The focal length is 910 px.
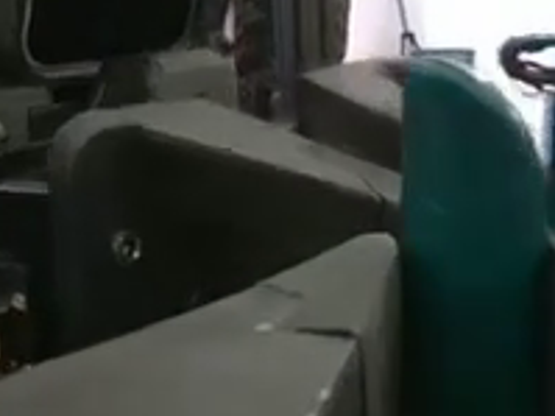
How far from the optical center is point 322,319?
0.07m

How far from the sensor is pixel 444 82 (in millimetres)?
91

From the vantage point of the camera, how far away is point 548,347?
0.09m

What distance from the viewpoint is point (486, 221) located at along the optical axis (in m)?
0.09

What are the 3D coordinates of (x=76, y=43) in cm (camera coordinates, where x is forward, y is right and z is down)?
(15.8, -3.4, -2.9)

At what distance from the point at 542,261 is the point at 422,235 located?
13 mm

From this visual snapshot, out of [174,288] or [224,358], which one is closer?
[224,358]

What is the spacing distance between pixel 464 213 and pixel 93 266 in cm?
5.7

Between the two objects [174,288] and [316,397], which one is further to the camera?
[174,288]

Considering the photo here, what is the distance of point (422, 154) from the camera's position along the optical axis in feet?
0.30

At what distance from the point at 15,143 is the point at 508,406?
0.09 meters

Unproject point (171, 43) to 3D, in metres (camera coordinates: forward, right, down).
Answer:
(0.173, -0.020, -0.031)

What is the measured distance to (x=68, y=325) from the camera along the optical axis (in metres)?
0.13

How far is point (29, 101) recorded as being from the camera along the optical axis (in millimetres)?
154

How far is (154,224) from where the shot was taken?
126 millimetres

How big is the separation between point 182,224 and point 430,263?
0.04 m
